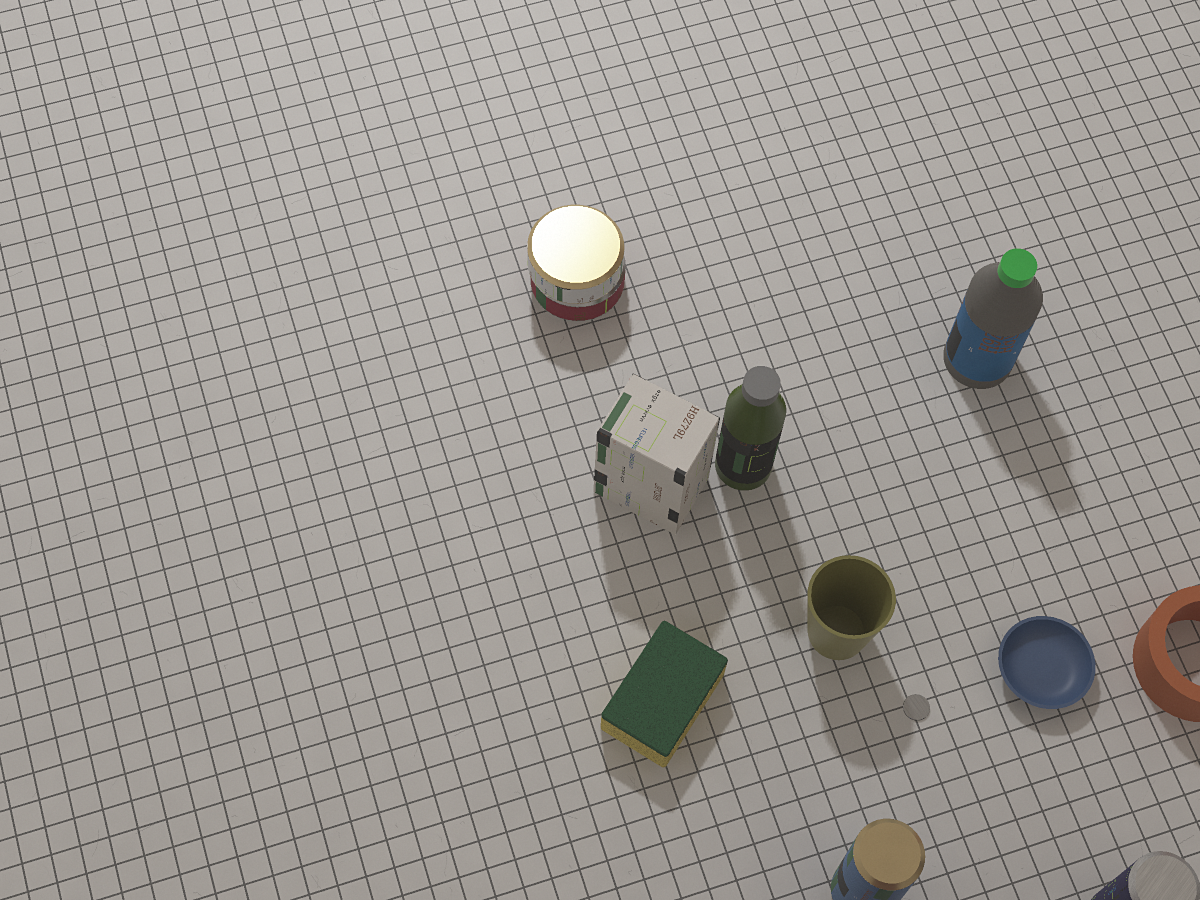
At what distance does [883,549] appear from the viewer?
1.70 meters

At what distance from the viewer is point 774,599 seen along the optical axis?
168.1cm

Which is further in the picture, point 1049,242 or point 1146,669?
point 1049,242

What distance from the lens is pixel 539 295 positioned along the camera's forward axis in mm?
1772

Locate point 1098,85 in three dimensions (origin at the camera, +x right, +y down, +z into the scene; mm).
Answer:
(476, -348, 1905)

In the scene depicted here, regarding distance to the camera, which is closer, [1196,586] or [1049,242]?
[1196,586]

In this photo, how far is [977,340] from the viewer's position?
1.70 metres

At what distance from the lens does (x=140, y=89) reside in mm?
1874

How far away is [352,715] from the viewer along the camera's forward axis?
1630mm

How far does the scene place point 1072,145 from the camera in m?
1.88

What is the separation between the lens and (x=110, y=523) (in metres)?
1.69

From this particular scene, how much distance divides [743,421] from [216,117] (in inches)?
23.99

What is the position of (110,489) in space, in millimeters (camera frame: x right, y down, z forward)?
(-419, 34, 1706)

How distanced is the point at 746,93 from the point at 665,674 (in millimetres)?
596

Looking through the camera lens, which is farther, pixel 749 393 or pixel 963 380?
pixel 963 380

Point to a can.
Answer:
(880,863)

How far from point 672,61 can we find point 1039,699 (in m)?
0.70

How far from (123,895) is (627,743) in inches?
16.34
